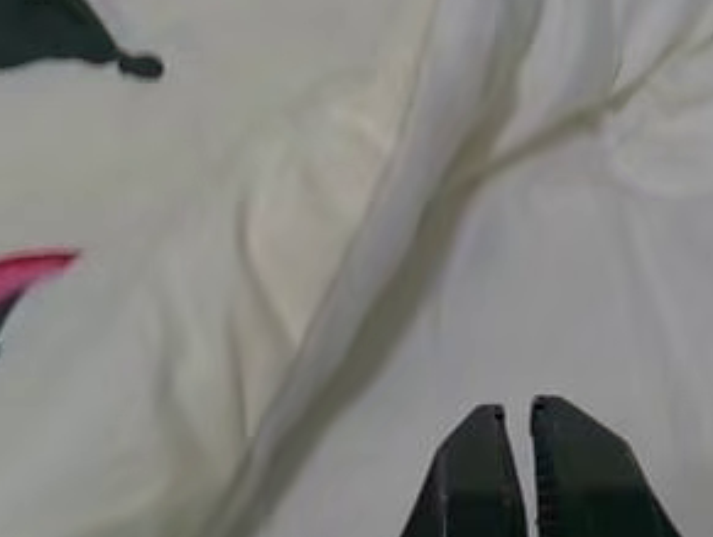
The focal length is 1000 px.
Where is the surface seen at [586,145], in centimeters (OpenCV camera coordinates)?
(7.0, -3.7, 30.1)

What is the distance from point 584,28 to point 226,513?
0.181 m

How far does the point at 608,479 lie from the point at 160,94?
35.3cm

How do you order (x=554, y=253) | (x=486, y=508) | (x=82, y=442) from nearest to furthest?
1. (x=486, y=508)
2. (x=82, y=442)
3. (x=554, y=253)

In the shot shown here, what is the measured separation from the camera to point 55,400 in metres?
0.213

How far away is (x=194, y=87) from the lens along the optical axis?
41.2 cm

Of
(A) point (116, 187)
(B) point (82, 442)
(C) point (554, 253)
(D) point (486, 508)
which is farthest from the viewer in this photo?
(A) point (116, 187)

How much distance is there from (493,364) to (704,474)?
0.188ft

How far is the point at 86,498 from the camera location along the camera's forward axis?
0.202 metres

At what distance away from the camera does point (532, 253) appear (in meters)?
0.269

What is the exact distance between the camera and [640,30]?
323mm

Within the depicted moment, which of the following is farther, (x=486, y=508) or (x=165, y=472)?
(x=165, y=472)

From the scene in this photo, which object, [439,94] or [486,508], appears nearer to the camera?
[486,508]

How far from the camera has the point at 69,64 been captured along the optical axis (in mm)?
429

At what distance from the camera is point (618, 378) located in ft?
0.801

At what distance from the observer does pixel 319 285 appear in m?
0.226

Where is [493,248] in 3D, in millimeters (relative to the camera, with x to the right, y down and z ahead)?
(37, -5, 268)

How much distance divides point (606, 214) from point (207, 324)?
12.4 cm

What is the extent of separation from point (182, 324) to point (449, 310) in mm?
72

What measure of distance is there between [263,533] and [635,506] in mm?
156

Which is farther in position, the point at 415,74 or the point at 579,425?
the point at 415,74

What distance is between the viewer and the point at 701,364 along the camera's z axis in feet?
0.805

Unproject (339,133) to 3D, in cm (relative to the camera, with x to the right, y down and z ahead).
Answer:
(-0.4, -3.3, 24.4)
